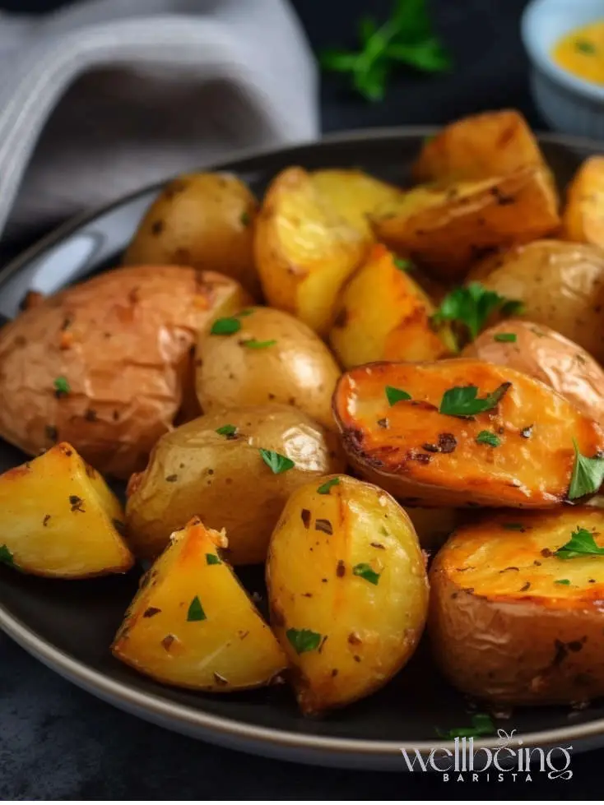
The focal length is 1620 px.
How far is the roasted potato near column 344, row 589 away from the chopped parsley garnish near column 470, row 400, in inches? 2.6
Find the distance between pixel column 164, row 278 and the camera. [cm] 49.1
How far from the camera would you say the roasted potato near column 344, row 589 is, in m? 0.392
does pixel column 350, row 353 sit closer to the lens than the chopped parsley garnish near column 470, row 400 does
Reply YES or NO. NO
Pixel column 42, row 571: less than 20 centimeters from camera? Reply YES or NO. NO
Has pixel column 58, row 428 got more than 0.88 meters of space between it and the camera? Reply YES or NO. NO
